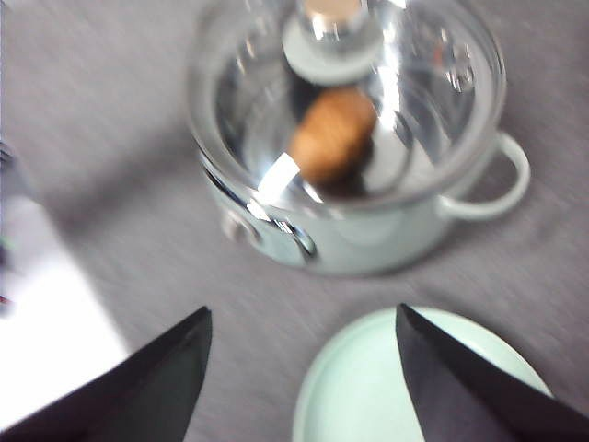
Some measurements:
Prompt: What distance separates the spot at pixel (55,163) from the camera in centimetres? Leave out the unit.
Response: 50

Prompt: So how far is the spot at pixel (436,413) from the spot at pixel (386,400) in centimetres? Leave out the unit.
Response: 27

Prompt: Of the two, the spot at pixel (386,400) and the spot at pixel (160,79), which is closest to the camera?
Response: spot at pixel (386,400)

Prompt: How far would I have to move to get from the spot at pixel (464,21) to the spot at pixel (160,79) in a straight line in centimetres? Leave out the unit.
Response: 37

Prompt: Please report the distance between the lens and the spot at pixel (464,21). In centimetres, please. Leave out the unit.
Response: 33

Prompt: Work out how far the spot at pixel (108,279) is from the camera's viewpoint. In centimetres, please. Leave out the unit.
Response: 43

